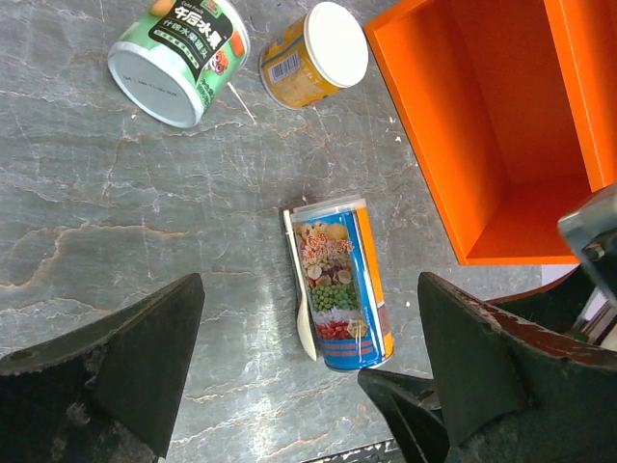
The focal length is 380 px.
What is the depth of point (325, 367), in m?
0.36
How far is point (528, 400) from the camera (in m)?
0.07
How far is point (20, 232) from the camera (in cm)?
21.4
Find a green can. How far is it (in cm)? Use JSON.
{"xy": [180, 53], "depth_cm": 21.9}
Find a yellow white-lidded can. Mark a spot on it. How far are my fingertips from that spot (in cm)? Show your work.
Where the fingertips would meet: at (308, 279), depth ~ 14.9 cm
Yellow white-lidded can: at (318, 58), depth ~ 28.7 cm
Forward = object depth - fingertip depth = 28.7 - 14.9 = 13.8 cm
Right of the fingertips ~ 0.6 cm
Down from the fingertips ~ -15.1 cm
Total distance = sqrt(forward**2 + right**2 + down**2) = sqrt(13.8**2 + 0.6**2 + (-15.1)**2) = 20.5 cm
